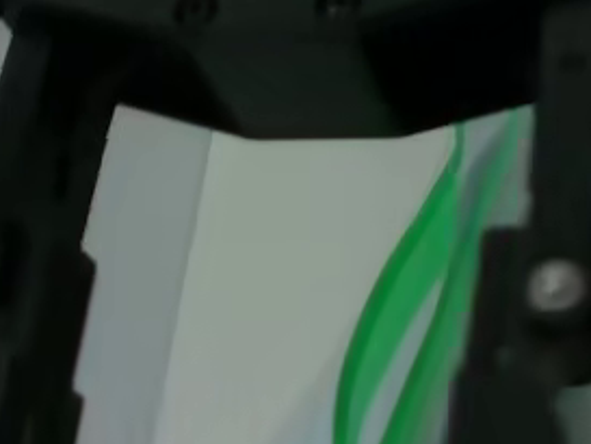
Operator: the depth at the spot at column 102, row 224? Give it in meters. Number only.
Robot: 0.661
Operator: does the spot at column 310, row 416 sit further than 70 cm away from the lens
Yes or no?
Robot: no
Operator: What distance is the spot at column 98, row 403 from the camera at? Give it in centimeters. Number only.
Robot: 60.0
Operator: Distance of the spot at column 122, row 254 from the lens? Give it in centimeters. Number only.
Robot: 65.8
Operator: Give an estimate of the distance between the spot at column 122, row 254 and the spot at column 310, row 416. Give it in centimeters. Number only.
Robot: 22.2
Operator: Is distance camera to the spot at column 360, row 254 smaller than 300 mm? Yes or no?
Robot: no
